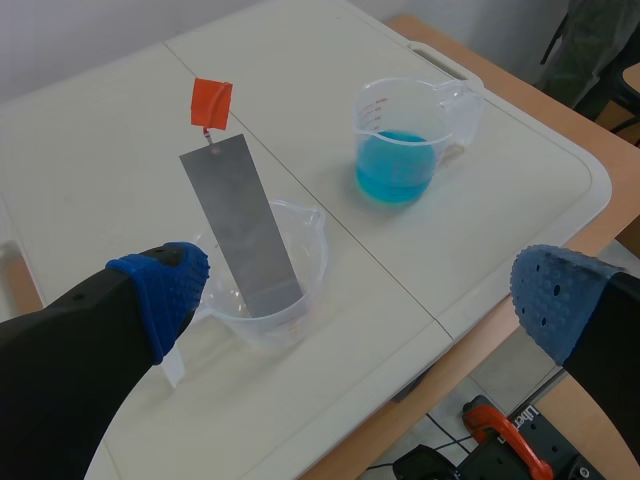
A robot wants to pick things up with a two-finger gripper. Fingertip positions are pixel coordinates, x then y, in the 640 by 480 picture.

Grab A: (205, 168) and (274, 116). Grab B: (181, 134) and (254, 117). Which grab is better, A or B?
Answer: B

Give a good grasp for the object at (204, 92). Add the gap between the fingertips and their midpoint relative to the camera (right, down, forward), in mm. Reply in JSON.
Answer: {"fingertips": [[182, 150], [253, 103]], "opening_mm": 54, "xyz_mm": [-62, -72, 234]}

